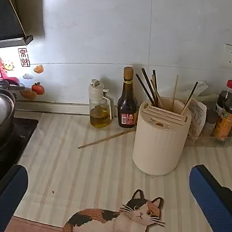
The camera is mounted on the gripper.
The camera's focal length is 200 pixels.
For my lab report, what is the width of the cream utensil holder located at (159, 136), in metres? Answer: 0.145 metres
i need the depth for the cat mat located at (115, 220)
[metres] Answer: 0.493 metres
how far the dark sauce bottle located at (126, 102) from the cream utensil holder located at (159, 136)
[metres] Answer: 0.241 metres
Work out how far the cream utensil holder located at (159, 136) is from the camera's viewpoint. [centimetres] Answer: 49.1 centimetres
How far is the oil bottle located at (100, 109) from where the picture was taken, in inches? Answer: 28.8 inches
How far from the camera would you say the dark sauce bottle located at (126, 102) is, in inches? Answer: 27.6 inches
